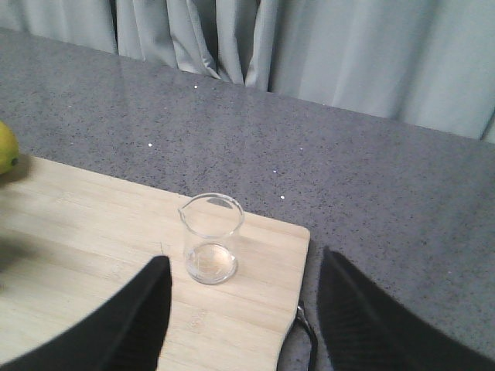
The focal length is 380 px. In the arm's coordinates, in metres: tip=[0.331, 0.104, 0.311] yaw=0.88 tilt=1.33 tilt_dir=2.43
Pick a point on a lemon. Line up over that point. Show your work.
Lemon: at (9, 146)
Where the gripper would land: below the picture
Gap right in the picture ≈ -0.218 m
Gap up in the picture ≈ 0.243 m
Picture right, in the arm's axes = (cos(yaw), sin(yaw)) = (cos(0.88), sin(0.88)) = (0.637, 0.771)
Picture up, in the arm's axes = (-sin(yaw), cos(yaw)) = (-0.771, 0.637)
Move = gap right × picture right + gap up × picture up = -0.218 × (0.637, 0.771) + 0.243 × (-0.771, 0.637) = (-0.326, -0.013) m
New position = tip + move = (0.331, 0.104) + (-0.326, -0.013) = (0.005, 0.091) m
Distance to move = √((-0.326)² + (-0.013)²) = 0.326 m
Lined up already (within 0.02 m)? 0.326 ≥ 0.02, so no
